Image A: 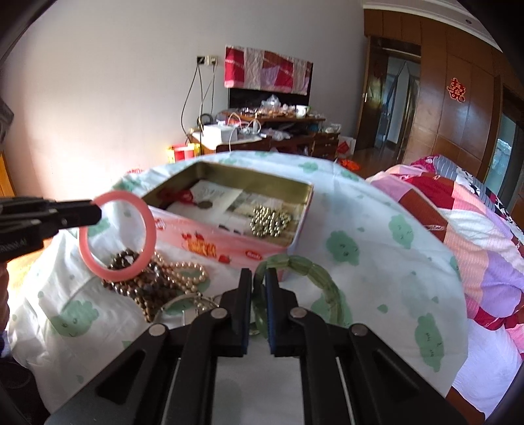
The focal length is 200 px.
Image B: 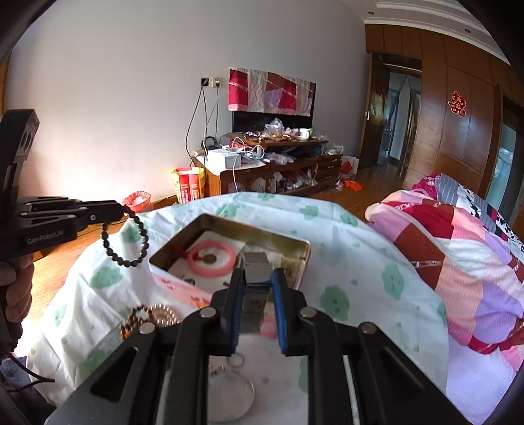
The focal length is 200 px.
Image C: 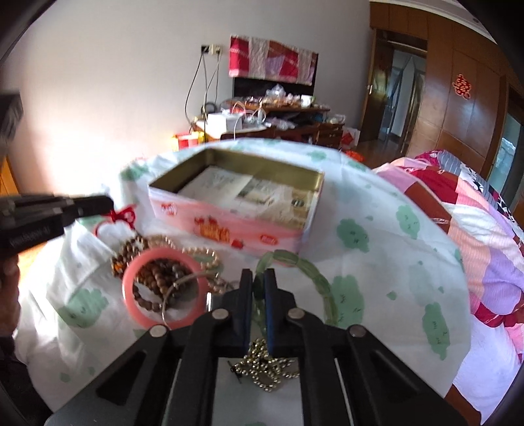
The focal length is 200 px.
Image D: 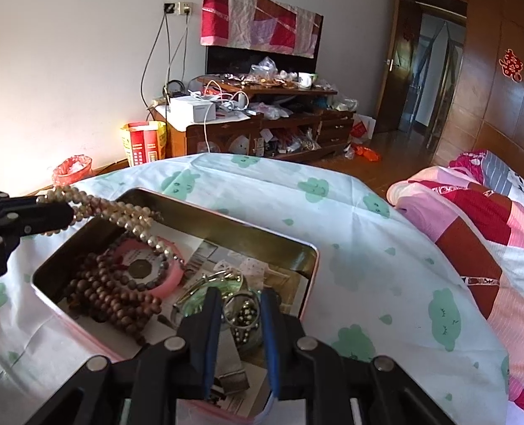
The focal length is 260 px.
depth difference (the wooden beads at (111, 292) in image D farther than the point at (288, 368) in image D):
99 mm
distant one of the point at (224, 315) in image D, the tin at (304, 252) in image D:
the tin at (304, 252) in image D
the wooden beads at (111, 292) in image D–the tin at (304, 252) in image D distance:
161 mm
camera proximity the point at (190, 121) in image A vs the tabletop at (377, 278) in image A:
the tabletop at (377, 278) in image A
